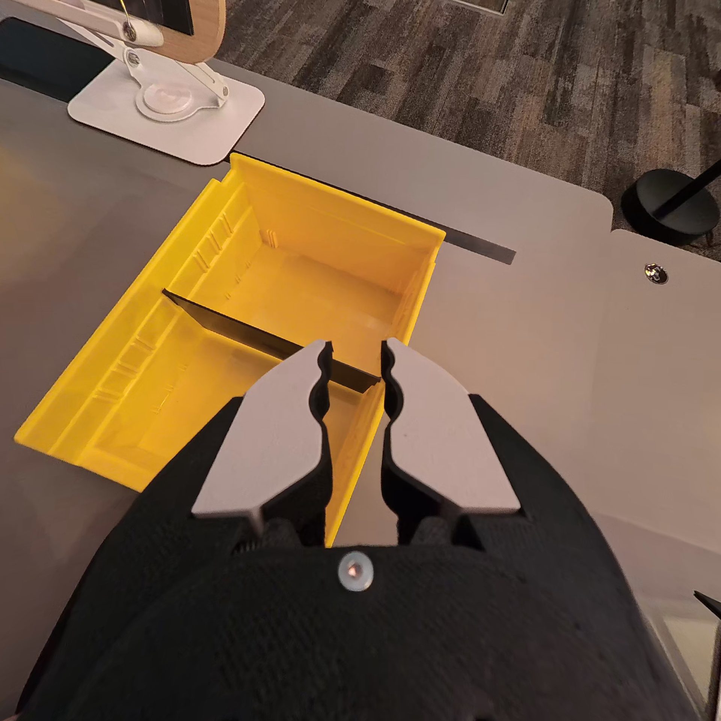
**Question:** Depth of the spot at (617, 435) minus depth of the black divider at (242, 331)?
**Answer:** roughly 6.6 centimeters

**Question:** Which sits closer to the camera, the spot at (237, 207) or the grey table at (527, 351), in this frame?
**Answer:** the spot at (237, 207)

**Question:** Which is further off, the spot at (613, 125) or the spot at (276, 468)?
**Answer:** the spot at (613, 125)

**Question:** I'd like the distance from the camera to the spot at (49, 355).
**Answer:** roughly 31.0 centimeters

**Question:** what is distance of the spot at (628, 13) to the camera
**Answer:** roughly 195.4 centimeters

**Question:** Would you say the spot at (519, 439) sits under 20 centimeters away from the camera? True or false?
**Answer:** true

